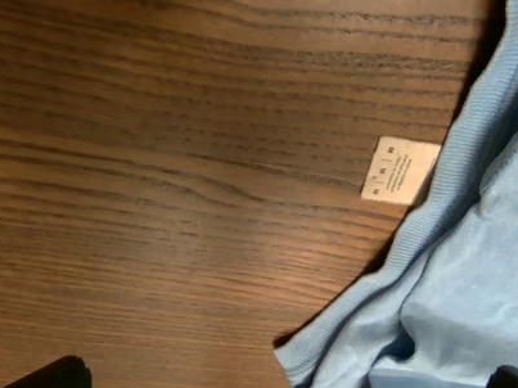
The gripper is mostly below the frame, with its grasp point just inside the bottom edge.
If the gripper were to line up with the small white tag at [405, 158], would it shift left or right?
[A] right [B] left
[A]
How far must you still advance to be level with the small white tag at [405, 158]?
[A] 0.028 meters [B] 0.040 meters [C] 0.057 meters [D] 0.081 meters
[D]
